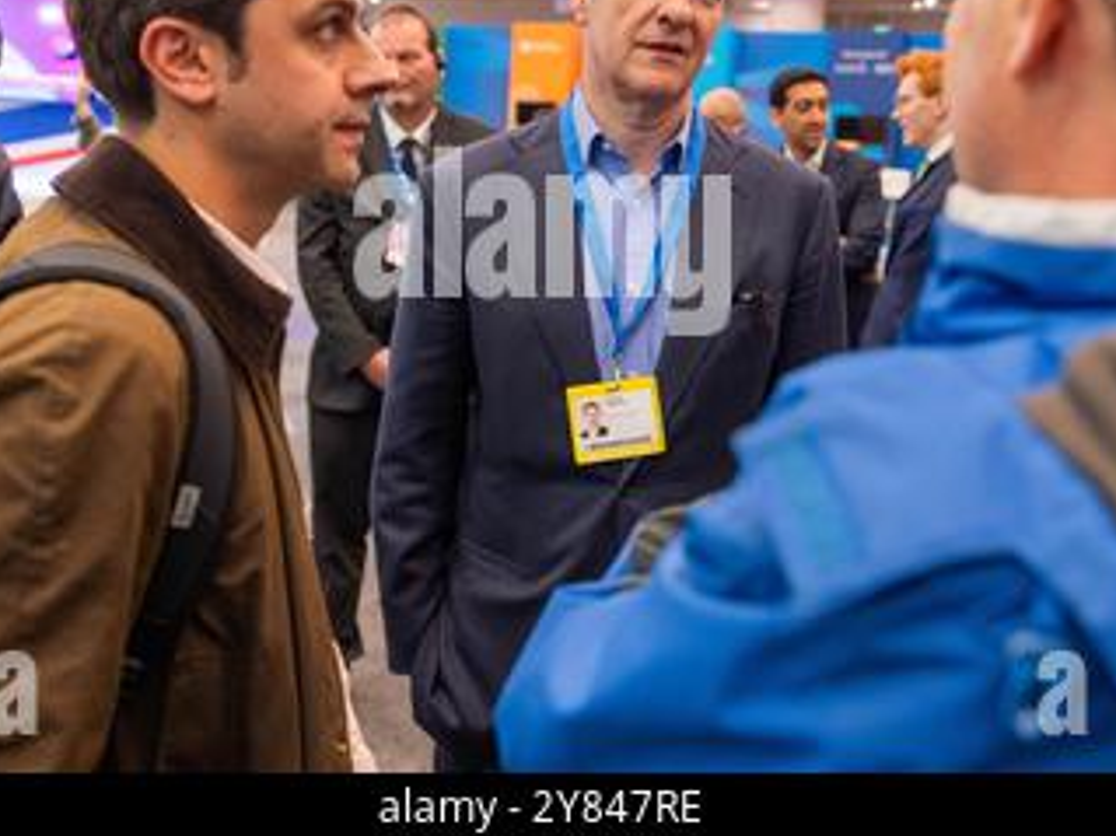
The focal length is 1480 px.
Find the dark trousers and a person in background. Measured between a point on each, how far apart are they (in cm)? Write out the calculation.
Dark trousers: pixel (341, 512), depth ~ 350.0 cm
Person in background: pixel (362, 306), depth ~ 345.0 cm
Gap across the image ~ 49.1 cm
Depth gap = 350.0 - 345.0 = 5.0 cm
Straight-line distance = sqrt(gap across the image**2 + depth gap**2) = sqrt(49.1**2 + 5.0**2) = 49.4 cm
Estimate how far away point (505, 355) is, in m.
2.199
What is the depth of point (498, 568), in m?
2.207
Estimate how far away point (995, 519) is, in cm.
125.5
